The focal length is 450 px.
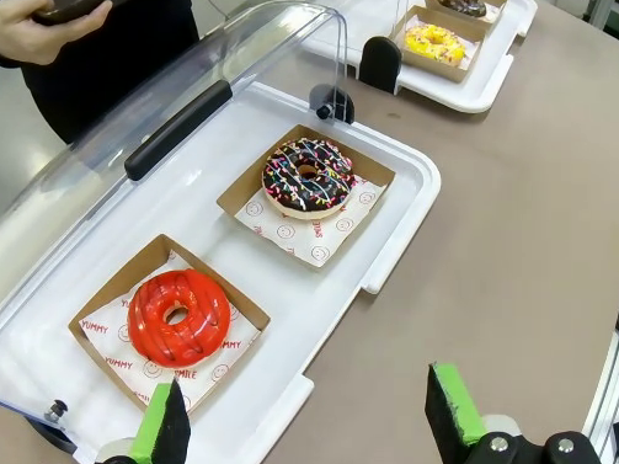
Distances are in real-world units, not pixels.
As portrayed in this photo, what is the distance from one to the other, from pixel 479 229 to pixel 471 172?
0.266 ft

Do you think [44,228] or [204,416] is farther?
[204,416]

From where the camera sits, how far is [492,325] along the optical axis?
16.06 inches

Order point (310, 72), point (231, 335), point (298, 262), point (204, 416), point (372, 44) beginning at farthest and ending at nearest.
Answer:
1. point (372, 44)
2. point (310, 72)
3. point (298, 262)
4. point (231, 335)
5. point (204, 416)

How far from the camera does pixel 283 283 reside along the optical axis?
423 millimetres

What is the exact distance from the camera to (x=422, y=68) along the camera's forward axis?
0.589m

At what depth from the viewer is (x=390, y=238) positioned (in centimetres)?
42.9

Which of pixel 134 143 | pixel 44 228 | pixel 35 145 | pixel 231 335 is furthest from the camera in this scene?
pixel 35 145

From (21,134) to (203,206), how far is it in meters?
1.887

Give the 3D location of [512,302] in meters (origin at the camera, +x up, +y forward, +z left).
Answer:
(-0.070, 0.421, -0.208)

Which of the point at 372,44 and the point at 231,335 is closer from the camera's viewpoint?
the point at 231,335

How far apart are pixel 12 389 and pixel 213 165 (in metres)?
0.325

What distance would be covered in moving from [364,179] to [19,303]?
366 mm

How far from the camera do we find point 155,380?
36.1cm

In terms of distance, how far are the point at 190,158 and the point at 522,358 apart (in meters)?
0.423

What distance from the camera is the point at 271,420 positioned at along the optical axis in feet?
1.110

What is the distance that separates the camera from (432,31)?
0.620m

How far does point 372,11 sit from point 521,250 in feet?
1.126

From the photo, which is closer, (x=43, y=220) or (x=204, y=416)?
(x=43, y=220)

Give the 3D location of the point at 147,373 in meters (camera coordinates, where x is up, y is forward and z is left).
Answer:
(-0.125, 0.363, 0.144)

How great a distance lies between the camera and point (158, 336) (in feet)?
1.161

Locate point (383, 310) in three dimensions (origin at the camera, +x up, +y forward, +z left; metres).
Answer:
(-0.075, 0.416, -0.071)

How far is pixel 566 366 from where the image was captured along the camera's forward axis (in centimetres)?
38.4
